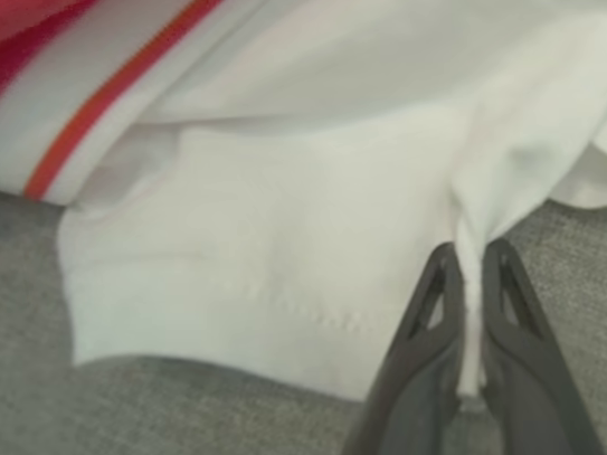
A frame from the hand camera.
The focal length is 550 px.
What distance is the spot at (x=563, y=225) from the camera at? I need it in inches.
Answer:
Somewhere near 3.9 in.
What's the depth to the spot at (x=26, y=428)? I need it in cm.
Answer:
12.6 cm from the camera.
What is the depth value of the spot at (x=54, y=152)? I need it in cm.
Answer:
Looks like 11.6 cm.
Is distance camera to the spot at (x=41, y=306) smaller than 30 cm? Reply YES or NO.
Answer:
YES
